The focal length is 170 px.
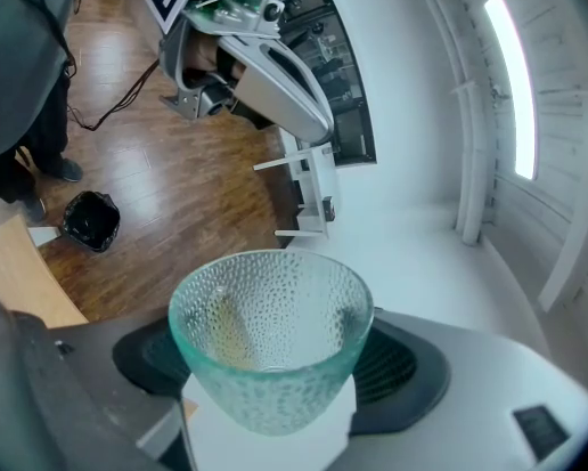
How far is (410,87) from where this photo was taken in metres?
1.494

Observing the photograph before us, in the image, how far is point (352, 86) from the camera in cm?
198.9

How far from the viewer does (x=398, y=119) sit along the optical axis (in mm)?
1772

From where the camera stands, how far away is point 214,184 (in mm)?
1367

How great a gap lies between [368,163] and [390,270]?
1487 mm

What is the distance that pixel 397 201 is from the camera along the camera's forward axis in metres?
2.291

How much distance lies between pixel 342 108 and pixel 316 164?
156.0cm

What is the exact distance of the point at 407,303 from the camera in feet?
4.080

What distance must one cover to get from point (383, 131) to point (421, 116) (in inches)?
21.17

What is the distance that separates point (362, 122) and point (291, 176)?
4.578 feet

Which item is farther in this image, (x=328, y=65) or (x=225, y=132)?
(x=328, y=65)

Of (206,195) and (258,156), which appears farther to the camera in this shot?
(258,156)

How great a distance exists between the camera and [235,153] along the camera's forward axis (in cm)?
157.0

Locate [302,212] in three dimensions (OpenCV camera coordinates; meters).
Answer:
(0.142, -0.366, 2.764)

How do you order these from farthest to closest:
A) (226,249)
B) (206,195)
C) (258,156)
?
(258,156)
(226,249)
(206,195)

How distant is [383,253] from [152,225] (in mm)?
2143

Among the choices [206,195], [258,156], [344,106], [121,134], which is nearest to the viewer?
[121,134]

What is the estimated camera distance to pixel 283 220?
246.1 cm

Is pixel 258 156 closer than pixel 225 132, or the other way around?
pixel 225 132

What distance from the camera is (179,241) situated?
42.99 inches

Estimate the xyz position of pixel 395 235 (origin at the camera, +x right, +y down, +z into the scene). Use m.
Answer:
(1.289, 0.020, 2.054)

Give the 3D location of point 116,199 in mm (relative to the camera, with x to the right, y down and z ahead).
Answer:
(-1025, -188, 682)

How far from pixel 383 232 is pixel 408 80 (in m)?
1.988
